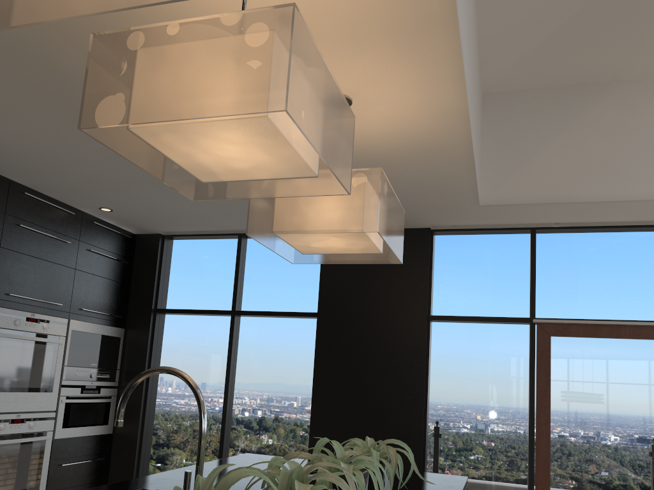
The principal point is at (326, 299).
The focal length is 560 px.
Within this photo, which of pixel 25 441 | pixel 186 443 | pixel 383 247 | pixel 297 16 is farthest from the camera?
pixel 186 443

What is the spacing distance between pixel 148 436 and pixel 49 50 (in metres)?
3.51

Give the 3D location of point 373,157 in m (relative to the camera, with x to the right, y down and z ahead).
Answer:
(0.26, -0.79, 3.15)

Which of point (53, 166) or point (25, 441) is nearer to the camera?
point (53, 166)

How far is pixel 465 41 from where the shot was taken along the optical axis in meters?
2.31

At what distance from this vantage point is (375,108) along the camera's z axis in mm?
2590

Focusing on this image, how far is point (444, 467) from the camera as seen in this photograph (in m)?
4.21

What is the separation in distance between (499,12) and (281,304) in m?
2.70

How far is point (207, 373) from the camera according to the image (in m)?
4.90

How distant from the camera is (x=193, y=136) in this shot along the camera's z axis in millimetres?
1438

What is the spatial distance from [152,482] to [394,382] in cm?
252

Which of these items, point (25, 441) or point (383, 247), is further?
point (25, 441)

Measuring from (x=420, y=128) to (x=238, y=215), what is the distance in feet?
6.72

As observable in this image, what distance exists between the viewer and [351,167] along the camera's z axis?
172 cm

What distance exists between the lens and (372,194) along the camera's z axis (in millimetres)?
2135

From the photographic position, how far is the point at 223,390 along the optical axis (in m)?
4.84

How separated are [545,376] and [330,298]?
172cm

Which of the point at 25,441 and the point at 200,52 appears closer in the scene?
the point at 200,52

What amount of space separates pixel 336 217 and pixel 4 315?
112 inches

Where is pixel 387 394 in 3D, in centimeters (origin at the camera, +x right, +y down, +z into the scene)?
(46, 73, 432)

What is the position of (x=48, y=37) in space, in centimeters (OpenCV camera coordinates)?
(-108, -102, 220)

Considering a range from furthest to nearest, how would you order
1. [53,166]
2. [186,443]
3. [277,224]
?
[186,443]
[53,166]
[277,224]

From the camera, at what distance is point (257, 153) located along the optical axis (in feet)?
4.99
